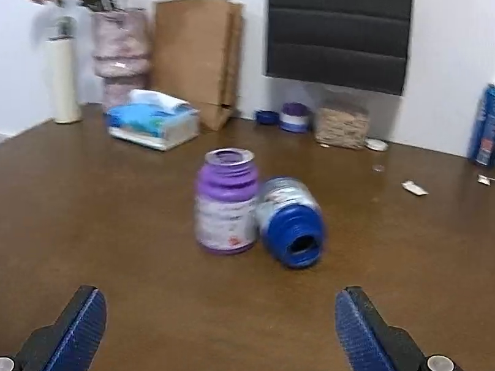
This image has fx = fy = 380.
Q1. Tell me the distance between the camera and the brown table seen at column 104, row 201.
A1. 0.483 metres.

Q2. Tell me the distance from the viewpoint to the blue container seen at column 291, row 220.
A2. 0.353 metres.

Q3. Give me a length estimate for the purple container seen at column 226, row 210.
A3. 0.110 metres.

